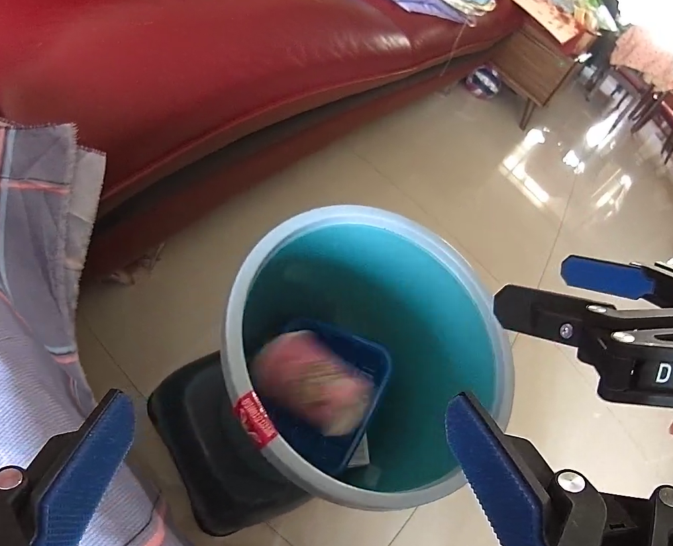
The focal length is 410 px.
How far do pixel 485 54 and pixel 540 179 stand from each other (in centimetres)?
52.1

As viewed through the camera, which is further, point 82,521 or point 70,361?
point 70,361

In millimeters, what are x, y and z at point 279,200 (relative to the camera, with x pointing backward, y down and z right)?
(-880, -161, -124)

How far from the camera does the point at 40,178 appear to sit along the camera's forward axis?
0.286m

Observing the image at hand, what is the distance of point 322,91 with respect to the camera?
57.9 cm

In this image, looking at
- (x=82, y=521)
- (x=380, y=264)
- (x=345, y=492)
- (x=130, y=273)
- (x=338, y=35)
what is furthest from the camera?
(x=130, y=273)

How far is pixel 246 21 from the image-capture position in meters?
0.486

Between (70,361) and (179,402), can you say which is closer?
(70,361)

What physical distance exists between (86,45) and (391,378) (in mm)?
529

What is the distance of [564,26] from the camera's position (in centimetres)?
115.6

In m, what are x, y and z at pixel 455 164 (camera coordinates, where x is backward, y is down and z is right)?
(-1.230, -0.344, 0.383)

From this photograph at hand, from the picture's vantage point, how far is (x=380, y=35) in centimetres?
65.7

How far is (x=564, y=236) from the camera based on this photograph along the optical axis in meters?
1.301

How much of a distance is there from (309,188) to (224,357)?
741 mm

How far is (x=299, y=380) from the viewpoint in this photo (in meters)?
0.339

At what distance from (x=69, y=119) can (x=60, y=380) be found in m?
0.258

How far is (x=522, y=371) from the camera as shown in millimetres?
890

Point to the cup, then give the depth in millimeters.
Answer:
[308, 386], 336 millimeters
